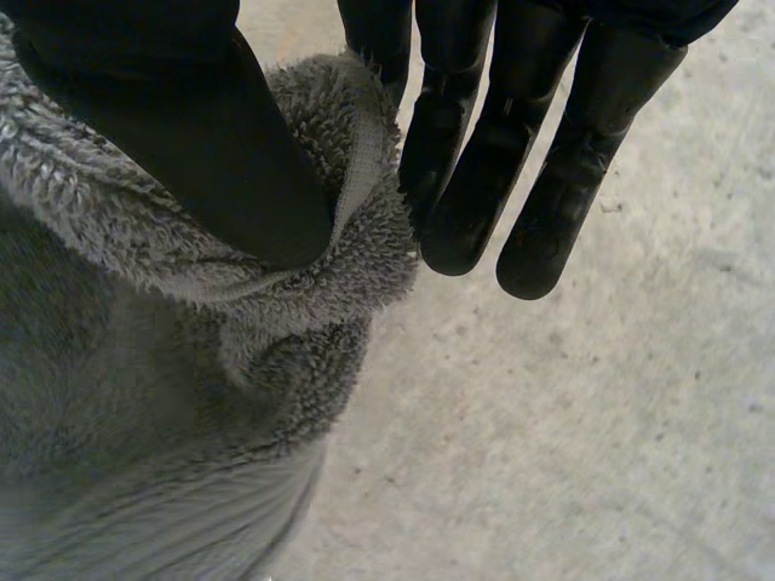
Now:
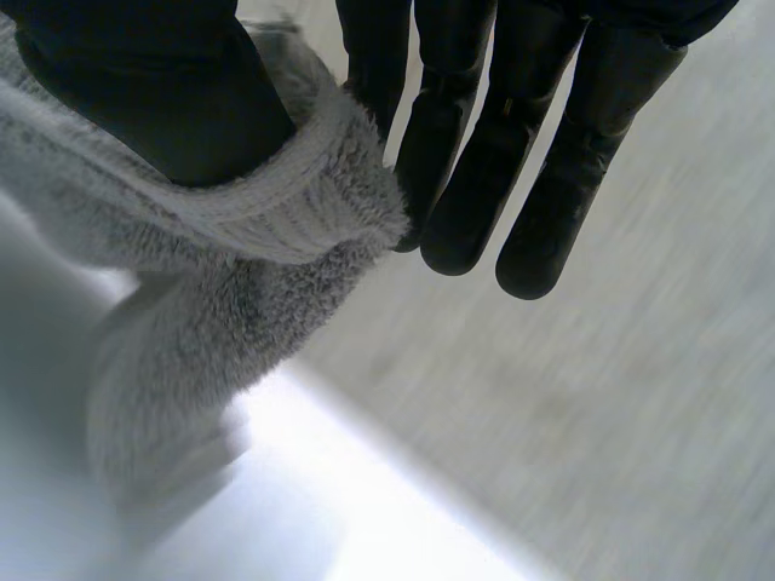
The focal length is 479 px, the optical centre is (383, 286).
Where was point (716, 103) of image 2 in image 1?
[734, 291]
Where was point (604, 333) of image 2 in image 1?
[658, 549]
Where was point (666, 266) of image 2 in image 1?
[716, 468]
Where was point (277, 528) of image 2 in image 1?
out of view
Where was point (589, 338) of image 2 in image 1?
[641, 555]
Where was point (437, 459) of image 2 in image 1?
out of view
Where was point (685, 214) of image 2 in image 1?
[726, 408]
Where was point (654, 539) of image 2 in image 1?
out of view
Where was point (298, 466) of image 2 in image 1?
out of view
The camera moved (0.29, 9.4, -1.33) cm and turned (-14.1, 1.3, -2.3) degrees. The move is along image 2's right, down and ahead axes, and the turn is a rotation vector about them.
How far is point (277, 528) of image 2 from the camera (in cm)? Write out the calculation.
Match in image 1: out of view, so can't triangulate
Depth by eye ≈ 40.5 cm
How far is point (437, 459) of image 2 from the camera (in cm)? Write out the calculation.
Match in image 1: out of view, so can't triangulate
Depth by eye ≈ 56.2 cm
